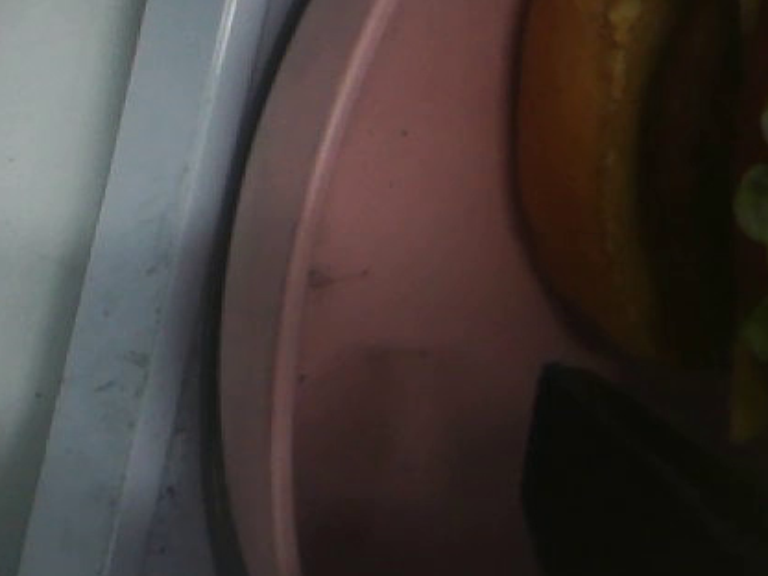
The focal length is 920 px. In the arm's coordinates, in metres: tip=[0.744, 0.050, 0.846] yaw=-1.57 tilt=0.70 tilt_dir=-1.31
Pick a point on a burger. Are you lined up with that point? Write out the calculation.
Burger: pixel (645, 120)
Going straight down, the gripper lands at: (244, 430)
Gap right in the picture ≈ 0.093 m
Gap up in the picture ≈ 0.035 m
Picture right, in the arm's axes = (cos(yaw), sin(yaw)) = (cos(-1.57), sin(-1.57)) = (0.001, -1.000)
Picture up, in the arm's axes = (-sin(yaw), cos(yaw)) = (1.000, 0.001)
Move = gap right × picture right + gap up × picture up = 0.093 × (0.001, -1.000) + 0.035 × (1.000, 0.001) = (0.035, -0.093) m
Target = tip + move = (0.744, 0.050) + (0.035, -0.093) = (0.779, -0.043) m
Distance to move = √(0.035² + (-0.093)²) = 0.099 m
Lined up (within 0.02 m)? 0.099 ≥ 0.02, so no
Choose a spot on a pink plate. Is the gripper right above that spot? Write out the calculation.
Pink plate: pixel (407, 344)
Going straight down, the gripper lands at: (244, 430)
Gap right in the picture ≈ 0.063 m
Gap up in the picture ≈ -0.010 m (measured in the arm's xy plane; from this camera angle, the point appears above the landing spot)
Picture right, in the arm's axes = (cos(yaw), sin(yaw)) = (cos(-1.57), sin(-1.57)) = (0.001, -1.000)
Picture up, in the arm's axes = (-sin(yaw), cos(yaw)) = (1.000, 0.001)
Move = gap right × picture right + gap up × picture up = 0.063 × (0.001, -1.000) + (-0.010) × (1.000, 0.001) = (-0.010, -0.063) m
Target = tip + move = (0.744, 0.050) + (-0.010, -0.063) = (0.734, -0.013) m
Distance to move = √((-0.010)² + (-0.063)²) = 0.064 m
Lined up (within 0.02 m)? 0.064 ≥ 0.02, so no
